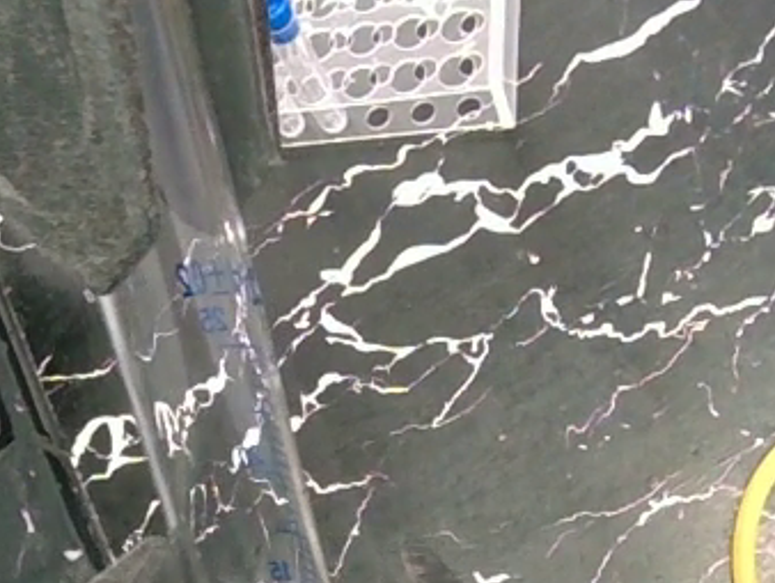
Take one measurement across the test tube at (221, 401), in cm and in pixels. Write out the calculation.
True size ≈ 1.9 cm
Edge pixels: (137, 423), (280, 387)
Size in the image = √((280 − 137)² + (423 − 387)²) = 147 px
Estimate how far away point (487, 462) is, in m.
0.370
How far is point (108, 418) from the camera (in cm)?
42.8
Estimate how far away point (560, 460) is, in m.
0.362
